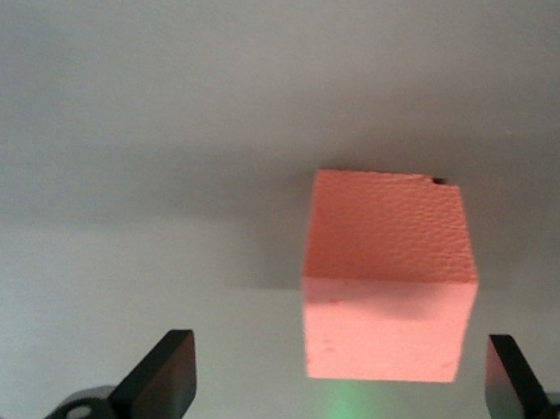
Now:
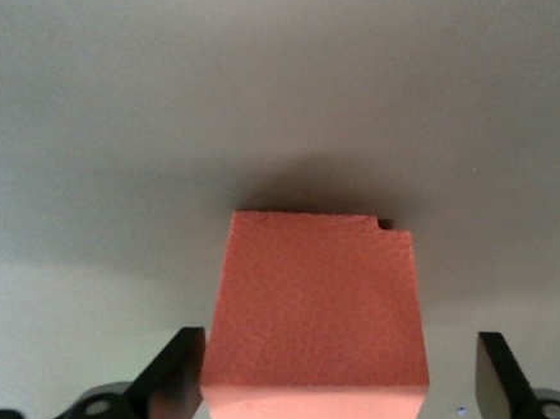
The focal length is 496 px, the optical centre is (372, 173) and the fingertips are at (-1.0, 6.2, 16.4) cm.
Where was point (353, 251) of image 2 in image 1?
[414, 197]
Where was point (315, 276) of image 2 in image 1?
[385, 213]
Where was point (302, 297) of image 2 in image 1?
[376, 225]
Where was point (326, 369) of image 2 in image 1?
[397, 270]
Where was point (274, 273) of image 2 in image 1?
[353, 209]
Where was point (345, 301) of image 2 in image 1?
[409, 229]
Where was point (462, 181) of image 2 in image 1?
[500, 145]
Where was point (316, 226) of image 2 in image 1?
[384, 180]
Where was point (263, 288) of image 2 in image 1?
[345, 219]
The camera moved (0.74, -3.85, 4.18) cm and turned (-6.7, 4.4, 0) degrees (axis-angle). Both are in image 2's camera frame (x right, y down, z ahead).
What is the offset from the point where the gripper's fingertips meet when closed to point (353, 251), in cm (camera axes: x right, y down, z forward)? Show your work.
In image 1: (414, 197)
Lens distortion: small
Without the rotation = (414, 197) rotated by (6.7, -4.4, 0) degrees = (376, 139)
Disparity in y = 139 - 251 = -112 px
Pixels from centre = 139 - 173 = -34 px
Depth = (focal length * move down - pixels from centre * move ahead) / disparity = (496 * (-3.85) - (-34) * 4.18) / (-112) = (-1909.6 - (-142.12)) / (-112) = -1767.48 / (-112) = 15.8 cm
Right of the camera = (x - centre x) * depth / focal length = (353 - 372) * 15.8 / 496 = -0.6 cm
Down from the camera = (y - centre y) * depth / focal length = (251 - 173) * 15.8 / 496 = 2.5 cm
From the fingertips = (right, down, depth) - fingertips = (-0.6, 2.5, 15.8) - (-1.0, 6.2, 16.4) = (0.4, -3.7, -0.6) cm
Would closing now pinch that exact spot? no
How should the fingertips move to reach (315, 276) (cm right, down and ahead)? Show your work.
In image 1: (385, 213)
Lens distortion: small
Without the rotation = (385, 213) rotated by (6.7, -4.4, 0) degrees = (347, 155)
Disparity in y = 155 - 276 = -121 px
Pixels from centre = 155 - 173 = -18 px
Depth = (focal length * move down - pixels from centre * move ahead) / disparity = (496 * (-3.85) - (-18) * 4.18) / (-121) = (-1909.6 - (-75.24)) / (-121) = -1834.36 / (-121) = 15.2 cm
Right of the camera = (x - centre x) * depth / focal length = (315 - 372) * 15.2 / 496 = -1.7 cm
Down from the camera = (y - centre y) * depth / focal length = (276 - 173) * 15.2 / 496 = 3.2 cm
From the fingertips = (right, down, depth) - fingertips = (-1.7, 3.2, 15.2) - (-1.0, 6.2, 16.4) = (-0.7, -3.0, -1.2) cm
Would closing now pinch that exact spot? no
